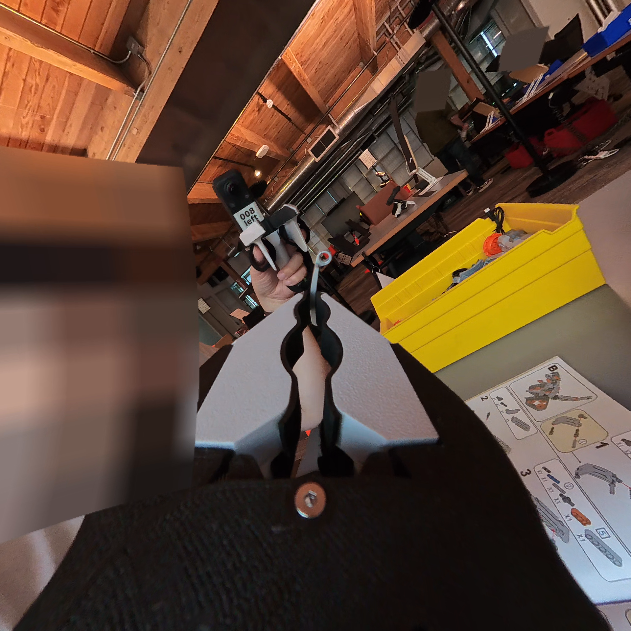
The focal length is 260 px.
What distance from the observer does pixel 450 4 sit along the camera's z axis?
15.661 feet

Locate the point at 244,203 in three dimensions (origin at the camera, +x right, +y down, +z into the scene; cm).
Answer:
(-10.5, -16.7, 39.4)

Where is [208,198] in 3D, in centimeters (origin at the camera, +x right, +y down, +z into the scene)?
(-191.2, -208.2, 473.2)

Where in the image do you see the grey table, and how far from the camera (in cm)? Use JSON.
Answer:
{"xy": [512, 351], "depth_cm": 32.2}

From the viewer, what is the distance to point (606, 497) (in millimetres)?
161

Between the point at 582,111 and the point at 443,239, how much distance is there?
1.64 meters

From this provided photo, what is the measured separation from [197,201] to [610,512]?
5.38 meters

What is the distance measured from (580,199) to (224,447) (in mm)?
2827

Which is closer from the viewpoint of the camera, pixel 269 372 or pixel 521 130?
pixel 269 372

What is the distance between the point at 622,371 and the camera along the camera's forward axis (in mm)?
223

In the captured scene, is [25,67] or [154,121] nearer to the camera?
[25,67]

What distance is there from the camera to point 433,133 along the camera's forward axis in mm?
3754

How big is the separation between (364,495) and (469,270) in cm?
50.1

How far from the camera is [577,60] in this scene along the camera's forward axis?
2.01 metres

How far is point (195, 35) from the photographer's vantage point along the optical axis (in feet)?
7.36

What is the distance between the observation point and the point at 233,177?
0.37 m

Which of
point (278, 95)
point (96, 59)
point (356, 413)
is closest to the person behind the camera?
point (356, 413)

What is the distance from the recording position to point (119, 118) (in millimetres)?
2656
